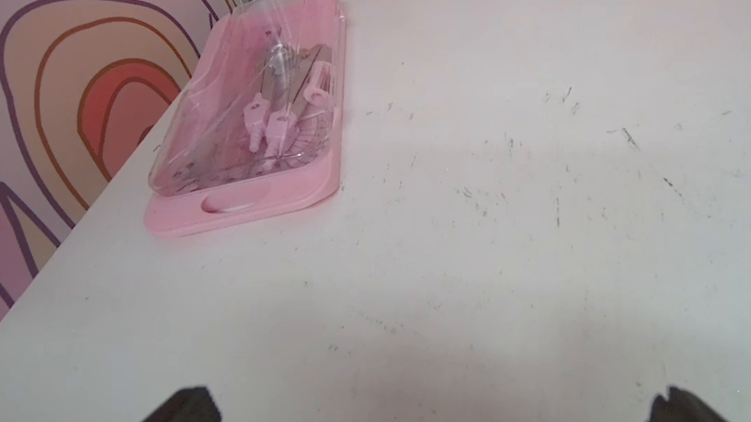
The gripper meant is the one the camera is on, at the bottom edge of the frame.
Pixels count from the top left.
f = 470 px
Are my fingertips within 51 cm of the pink case at (254, 116)? Reply YES or NO.
=> YES
